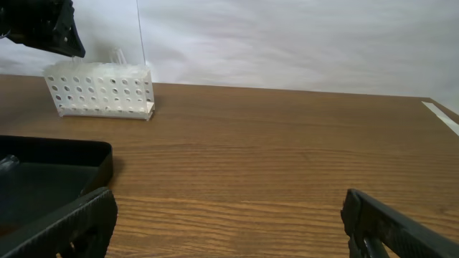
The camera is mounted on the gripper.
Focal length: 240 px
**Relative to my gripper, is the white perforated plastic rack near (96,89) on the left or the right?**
left

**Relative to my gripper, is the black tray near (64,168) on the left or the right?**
left

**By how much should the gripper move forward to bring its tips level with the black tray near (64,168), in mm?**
around 194 mm

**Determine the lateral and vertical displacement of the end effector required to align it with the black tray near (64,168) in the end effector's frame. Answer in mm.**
left 241 mm, then down 134 mm

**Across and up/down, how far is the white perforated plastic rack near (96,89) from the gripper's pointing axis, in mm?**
left 252 mm, then down 63 mm

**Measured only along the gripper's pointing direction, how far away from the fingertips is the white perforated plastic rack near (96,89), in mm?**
around 341 mm

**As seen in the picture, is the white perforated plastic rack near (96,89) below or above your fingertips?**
above

